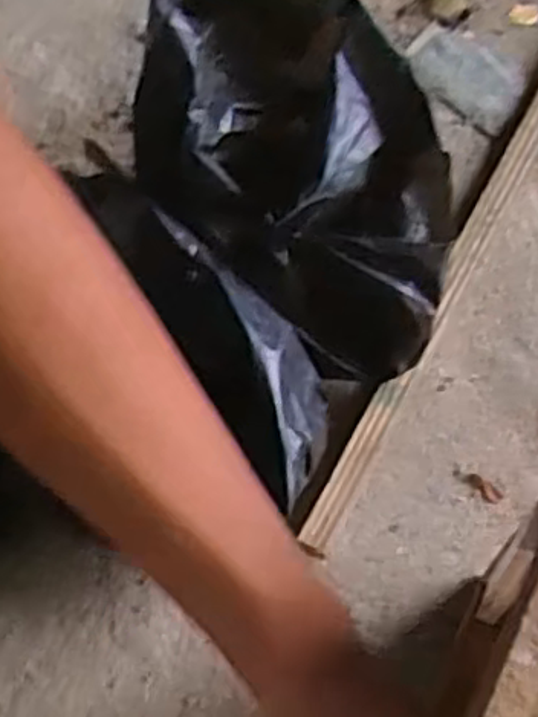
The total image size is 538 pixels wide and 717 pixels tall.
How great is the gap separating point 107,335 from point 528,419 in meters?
0.296

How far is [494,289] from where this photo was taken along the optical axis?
559 millimetres

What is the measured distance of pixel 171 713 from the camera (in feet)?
1.490

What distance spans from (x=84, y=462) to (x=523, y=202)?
37.2 centimetres

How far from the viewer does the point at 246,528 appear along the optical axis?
1.064ft

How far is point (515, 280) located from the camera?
0.563 metres

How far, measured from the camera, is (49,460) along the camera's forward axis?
328 millimetres

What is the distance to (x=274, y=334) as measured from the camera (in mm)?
468

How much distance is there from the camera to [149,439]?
31.2cm

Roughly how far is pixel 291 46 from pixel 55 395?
10.44 inches

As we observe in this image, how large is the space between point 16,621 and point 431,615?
0.700ft

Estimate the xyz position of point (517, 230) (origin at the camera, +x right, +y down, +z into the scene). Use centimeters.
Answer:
(15.6, -7.9, 57.5)

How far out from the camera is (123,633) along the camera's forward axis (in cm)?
47.0

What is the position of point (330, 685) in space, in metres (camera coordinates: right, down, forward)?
(0.023, 0.119, 0.326)

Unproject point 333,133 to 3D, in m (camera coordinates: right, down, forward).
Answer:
(0.034, -0.110, 0.472)

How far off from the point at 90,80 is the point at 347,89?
7.79 inches

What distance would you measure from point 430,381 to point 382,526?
0.092 meters

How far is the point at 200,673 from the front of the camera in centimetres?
46.2
